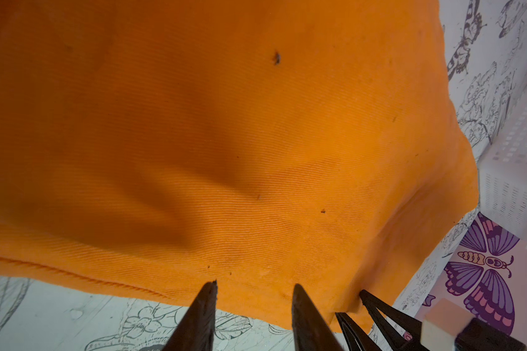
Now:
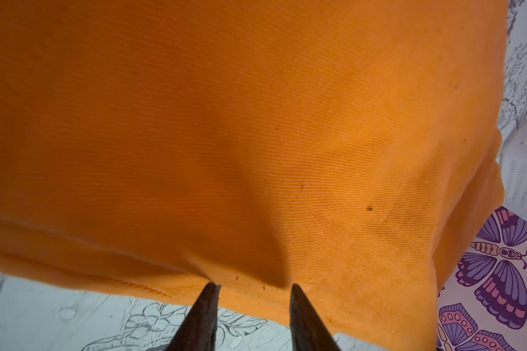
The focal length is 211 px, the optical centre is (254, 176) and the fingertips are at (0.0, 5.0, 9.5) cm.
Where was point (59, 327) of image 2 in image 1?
[68, 325]
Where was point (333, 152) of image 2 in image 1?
[289, 170]
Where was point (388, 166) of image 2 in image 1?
[339, 179]
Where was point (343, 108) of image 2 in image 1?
[294, 139]
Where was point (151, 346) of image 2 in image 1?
[144, 345]
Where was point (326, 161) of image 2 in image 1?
[283, 176]
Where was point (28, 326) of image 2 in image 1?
[44, 324]
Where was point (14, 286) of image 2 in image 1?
[36, 290]
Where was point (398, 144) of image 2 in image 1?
[346, 162]
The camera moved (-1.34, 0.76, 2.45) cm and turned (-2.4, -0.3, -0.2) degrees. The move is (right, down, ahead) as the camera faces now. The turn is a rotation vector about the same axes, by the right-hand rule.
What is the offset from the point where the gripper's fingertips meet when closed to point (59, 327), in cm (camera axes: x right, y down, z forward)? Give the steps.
Match in image 1: (68, 325)
Lens distortion: small
Corrected for the turn = (68, 325) rotated by (2.4, 0.3, 0.2) degrees = (75, 311)
Shift in x = 75 - 59 = 16 px
Pixels from centre = 75 - 254 = -179 px
Depth = (focal length * move right - pixels from centre * move ahead) / shift = (211 * (-1.34) - (-179) * 2.45) / 16 = (-282.74 - (-438.55)) / 16 = 155.81 / 16 = 9.7 cm
Right of the camera ≈ -9.0 cm
Down from the camera ≈ 6.6 cm
From the fingertips = (right, down, depth) - fingertips = (-9.0, 6.6, 9.7) - (0.0, 5.0, 9.5) = (-9.0, 1.6, 0.2) cm
If I closed now, would that point be between the fingertips? no
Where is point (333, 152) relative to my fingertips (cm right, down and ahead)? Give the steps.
Match in image 1: (289, 170)
Lens distortion: small
Corrected for the turn = (289, 170) rotated by (2.4, 0.3, 0.2) degrees = (290, 161)
Shift in x = 290 - 333 = -43 px
Pixels from centre = 290 - 254 = 36 px
Depth = (focal length * move right - pixels from centre * move ahead) / shift = (211 * (-1.34) - 36 * 2.45) / (-43) = (-282.74 - 88.2) / (-43) = -370.94 / (-43) = 8.6 cm
Right of the camera = (x - centre x) * depth / focal length = (333 - 254) * 8.6 / 211 = 3.2 cm
Down from the camera = (y - centre y) * depth / focal length = (152 - 176) * 8.6 / 211 = -1.0 cm
From the fingertips = (right, down, depth) - fingertips = (3.2, -1.0, 8.6) - (0.0, 5.0, 9.5) = (3.2, -6.0, -0.9) cm
If I closed now, would that point be between the fingertips? no
